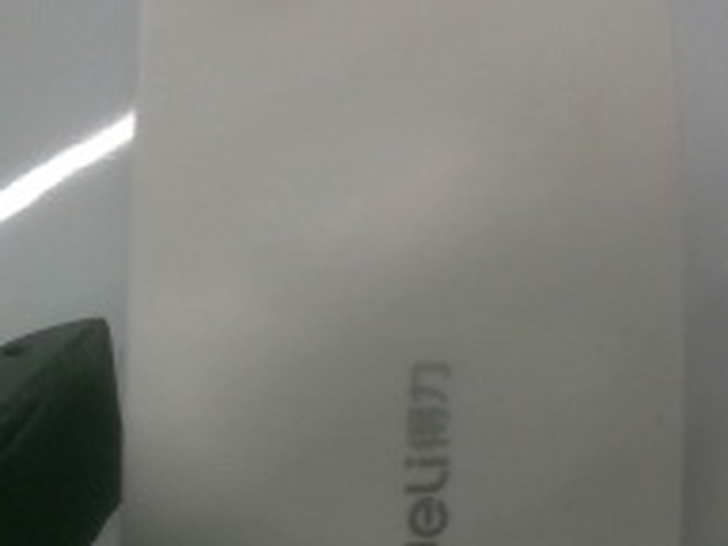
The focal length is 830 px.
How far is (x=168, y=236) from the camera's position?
0.342ft

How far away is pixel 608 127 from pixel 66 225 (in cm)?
7.4

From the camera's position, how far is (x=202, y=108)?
0.11 m

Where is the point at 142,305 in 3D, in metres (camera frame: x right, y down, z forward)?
(-0.026, 0.004, 0.100)

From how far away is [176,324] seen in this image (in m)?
0.10

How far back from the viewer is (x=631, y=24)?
0.380ft

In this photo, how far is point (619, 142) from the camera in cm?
11.4

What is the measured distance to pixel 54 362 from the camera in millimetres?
82

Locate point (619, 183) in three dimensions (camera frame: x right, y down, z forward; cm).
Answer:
(3.6, -1.2, 11.3)

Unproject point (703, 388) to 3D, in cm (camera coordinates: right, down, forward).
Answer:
(5.1, 1.7, 12.1)

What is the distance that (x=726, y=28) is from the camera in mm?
124

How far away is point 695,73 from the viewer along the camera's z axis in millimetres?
123

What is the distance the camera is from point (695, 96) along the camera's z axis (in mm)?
123
